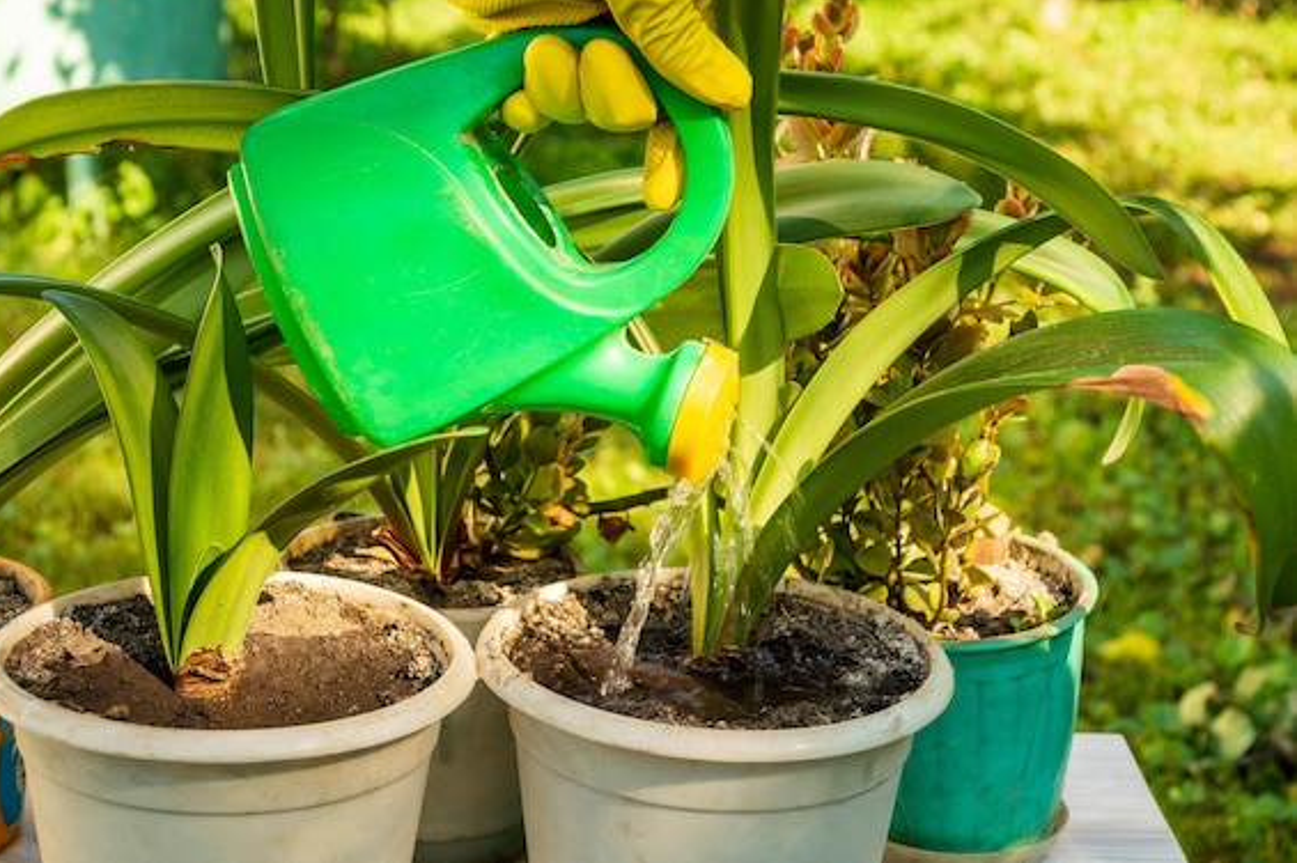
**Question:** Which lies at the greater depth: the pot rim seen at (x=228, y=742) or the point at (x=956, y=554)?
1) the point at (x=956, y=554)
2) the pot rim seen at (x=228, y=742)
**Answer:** 1

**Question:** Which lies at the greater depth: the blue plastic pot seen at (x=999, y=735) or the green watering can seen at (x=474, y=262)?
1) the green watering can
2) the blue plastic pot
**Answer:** 2

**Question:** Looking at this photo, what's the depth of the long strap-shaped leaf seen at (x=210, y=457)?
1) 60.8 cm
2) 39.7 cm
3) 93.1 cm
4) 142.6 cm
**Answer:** 4

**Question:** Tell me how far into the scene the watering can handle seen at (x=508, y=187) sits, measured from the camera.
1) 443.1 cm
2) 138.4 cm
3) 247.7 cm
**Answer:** 2

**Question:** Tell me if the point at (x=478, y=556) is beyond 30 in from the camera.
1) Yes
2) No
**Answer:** 1

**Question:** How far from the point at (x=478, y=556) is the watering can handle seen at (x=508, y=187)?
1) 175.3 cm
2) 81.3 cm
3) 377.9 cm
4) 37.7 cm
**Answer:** 4

